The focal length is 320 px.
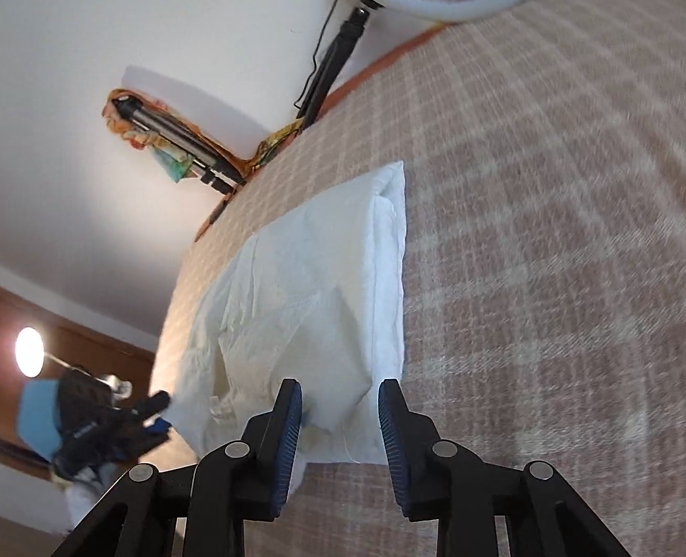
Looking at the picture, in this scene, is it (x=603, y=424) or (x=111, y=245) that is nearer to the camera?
(x=603, y=424)

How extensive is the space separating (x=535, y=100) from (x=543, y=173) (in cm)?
6.8

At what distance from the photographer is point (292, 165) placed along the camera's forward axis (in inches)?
16.79

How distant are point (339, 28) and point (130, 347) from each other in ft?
5.483

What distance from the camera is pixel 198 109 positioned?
1.679ft

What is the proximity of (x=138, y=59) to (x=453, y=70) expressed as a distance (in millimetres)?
554

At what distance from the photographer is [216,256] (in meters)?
0.511

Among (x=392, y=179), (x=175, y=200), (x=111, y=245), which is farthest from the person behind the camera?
(x=111, y=245)

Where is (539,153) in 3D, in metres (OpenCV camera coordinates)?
(0.112, -0.073, 0.150)

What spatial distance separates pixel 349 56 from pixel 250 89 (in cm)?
20.3

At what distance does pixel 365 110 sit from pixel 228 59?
295 mm

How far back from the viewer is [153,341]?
4.977 ft

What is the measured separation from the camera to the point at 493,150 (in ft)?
0.584

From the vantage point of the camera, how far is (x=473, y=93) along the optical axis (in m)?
0.212

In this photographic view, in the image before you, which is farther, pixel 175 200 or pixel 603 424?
pixel 175 200

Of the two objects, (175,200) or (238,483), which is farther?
(175,200)

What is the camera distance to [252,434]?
0.083 metres

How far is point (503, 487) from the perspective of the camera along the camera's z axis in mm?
59

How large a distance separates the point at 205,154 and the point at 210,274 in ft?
0.778

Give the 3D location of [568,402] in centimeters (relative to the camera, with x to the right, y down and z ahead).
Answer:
(9.1, 4.8, 9.9)

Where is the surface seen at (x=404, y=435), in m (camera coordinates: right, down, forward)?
(0.017, 0.044, 0.082)

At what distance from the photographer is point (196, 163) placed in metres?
0.551

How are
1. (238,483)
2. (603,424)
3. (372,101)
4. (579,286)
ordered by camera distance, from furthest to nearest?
(372,101) → (579,286) → (603,424) → (238,483)
